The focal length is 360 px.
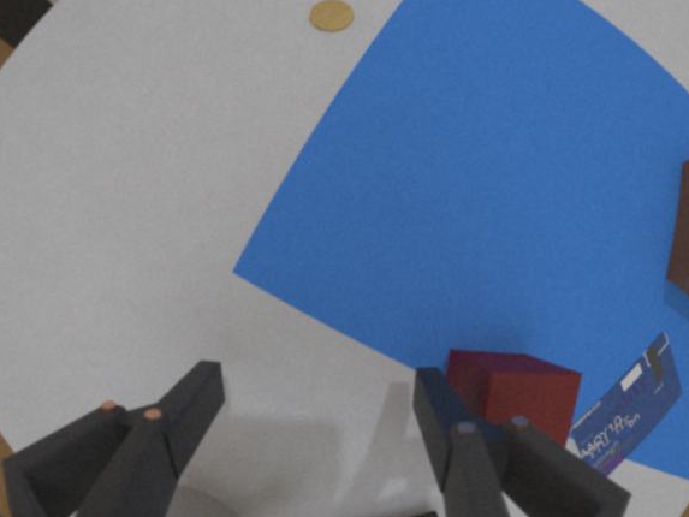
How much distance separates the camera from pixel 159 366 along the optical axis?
0.150 m

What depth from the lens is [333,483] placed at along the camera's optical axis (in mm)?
147

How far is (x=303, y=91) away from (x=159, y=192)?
8.4 centimetres

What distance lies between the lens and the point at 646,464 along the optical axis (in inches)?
5.78

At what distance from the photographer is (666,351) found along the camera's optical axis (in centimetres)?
15.1

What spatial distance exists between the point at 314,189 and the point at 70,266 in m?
0.135

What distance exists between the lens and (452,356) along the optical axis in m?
0.146

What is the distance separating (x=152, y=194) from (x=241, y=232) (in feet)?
0.167

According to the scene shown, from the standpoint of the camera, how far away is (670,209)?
15.9cm

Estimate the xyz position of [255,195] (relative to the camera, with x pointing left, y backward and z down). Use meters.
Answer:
(0.040, -0.156, -0.028)

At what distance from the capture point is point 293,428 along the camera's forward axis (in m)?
0.149

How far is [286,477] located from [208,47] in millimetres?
220

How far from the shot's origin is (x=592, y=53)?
0.165m

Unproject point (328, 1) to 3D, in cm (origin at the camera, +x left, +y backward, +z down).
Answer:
(0.9, -16.2, -13.9)
